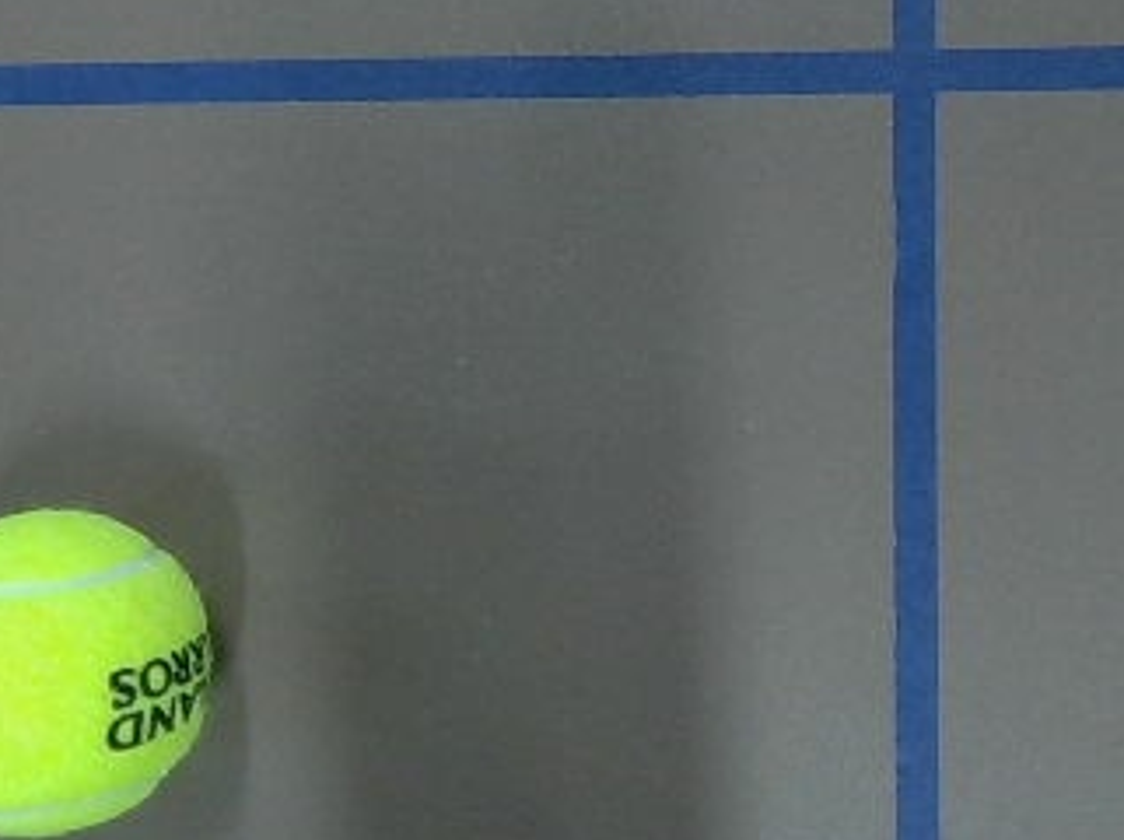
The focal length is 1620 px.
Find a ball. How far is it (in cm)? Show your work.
Position in the image: (47, 645)
Edge pixels: (43, 512), (43, 834)
Apparent size = 834 - 512 = 322 px
True size ≈ 6.6 cm
Depth = focal length · true size / apparent size = 1620 · 6.6 / 322 = 33.2 cm
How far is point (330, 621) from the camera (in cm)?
38.5
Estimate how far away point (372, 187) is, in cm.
38.8
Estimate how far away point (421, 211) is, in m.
0.387
